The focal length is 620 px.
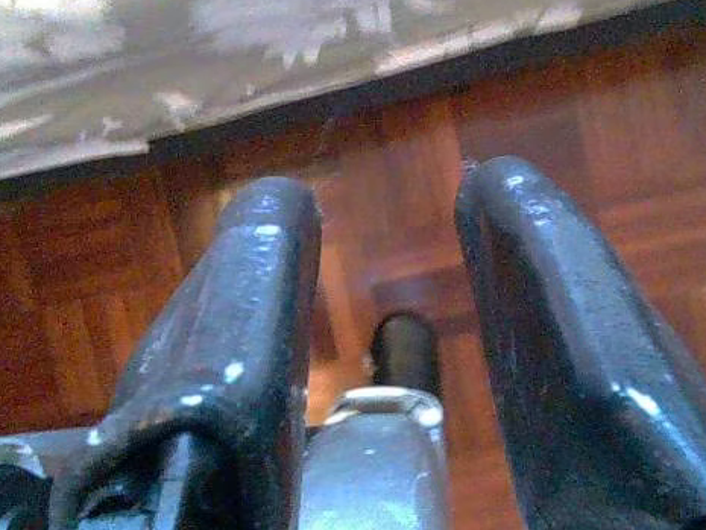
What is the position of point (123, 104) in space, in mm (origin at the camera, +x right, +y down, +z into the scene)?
(-157, -111, 422)

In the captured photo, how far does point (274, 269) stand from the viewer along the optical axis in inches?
2.68

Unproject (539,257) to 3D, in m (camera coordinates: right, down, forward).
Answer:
(0.021, -0.001, 0.068)

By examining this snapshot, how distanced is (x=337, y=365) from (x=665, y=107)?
1.511 feet

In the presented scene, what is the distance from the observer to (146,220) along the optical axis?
70.9cm

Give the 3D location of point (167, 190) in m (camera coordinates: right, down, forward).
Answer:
(-0.211, -0.085, 0.702)

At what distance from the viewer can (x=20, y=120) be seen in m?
0.41

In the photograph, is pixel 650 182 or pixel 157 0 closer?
pixel 157 0

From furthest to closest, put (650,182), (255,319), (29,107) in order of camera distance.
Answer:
(650,182) → (29,107) → (255,319)

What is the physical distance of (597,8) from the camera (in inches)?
17.71

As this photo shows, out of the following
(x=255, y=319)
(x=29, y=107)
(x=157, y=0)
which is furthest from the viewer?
(x=29, y=107)

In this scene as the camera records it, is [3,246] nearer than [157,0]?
No

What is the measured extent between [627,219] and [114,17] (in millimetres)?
552

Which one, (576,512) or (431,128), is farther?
(431,128)

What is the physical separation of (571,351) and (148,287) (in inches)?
27.77

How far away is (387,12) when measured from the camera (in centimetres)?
38.2

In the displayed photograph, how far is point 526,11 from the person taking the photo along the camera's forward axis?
42.6cm

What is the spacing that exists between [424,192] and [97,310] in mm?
402

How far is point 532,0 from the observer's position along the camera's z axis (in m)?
0.41

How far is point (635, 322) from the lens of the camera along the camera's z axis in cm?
6.0

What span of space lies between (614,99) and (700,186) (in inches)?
5.29

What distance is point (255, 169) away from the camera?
27.08 inches

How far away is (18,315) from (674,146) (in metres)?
0.77
